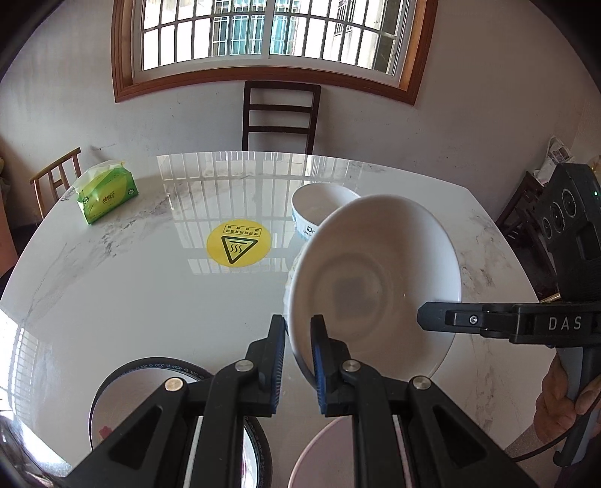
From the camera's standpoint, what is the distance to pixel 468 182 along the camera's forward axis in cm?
124.3

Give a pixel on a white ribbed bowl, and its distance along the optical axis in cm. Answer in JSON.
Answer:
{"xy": [376, 285], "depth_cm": 15.8}

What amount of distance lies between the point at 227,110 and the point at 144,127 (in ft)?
1.483

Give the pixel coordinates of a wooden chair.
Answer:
(56,176)

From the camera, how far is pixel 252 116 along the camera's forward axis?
0.910m

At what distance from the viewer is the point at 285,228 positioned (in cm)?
36.3

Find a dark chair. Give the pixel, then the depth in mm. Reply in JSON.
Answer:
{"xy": [280, 108], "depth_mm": 878}

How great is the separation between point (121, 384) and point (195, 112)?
1109mm

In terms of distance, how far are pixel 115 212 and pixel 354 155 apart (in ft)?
3.653

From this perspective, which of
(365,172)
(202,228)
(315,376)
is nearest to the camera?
(315,376)

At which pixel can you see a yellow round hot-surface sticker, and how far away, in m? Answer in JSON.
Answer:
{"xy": [237, 245], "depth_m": 0.329}

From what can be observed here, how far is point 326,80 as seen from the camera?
799 mm

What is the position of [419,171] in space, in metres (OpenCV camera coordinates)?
(0.748, -0.539, 1.191)

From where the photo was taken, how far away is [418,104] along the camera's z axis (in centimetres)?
86.9

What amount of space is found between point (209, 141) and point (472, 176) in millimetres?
1696

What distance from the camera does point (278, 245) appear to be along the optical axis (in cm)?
33.7

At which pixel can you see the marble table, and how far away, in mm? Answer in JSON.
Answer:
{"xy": [132, 293], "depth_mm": 256}

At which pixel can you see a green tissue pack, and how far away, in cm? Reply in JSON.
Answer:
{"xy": [106, 195], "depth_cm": 32.5}

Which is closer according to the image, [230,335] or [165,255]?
[230,335]

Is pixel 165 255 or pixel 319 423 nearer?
pixel 319 423

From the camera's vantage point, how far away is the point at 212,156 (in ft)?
1.682

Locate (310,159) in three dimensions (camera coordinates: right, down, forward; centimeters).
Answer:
(3.7, -25.0, 53.7)

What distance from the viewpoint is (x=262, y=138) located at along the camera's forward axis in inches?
39.40
